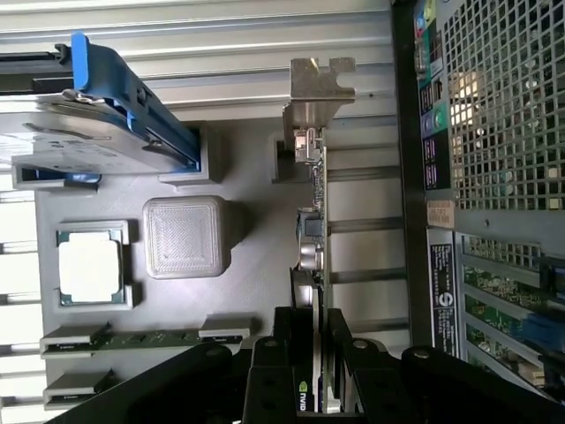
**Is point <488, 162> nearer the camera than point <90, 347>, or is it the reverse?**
Point <488, 162>.

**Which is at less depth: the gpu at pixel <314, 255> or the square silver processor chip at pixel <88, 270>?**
The gpu.

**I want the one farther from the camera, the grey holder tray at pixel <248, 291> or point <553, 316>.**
The grey holder tray at pixel <248, 291>.

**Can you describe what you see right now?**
My black gripper is at a computer card with a metal bracket, above a grey holder with other computer parts, next to an open computer case.

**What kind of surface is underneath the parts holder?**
A ridged, metallic-looking surface

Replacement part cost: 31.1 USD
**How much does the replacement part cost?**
The replacement part costs 31.1 USD.

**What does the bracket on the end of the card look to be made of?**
Metal

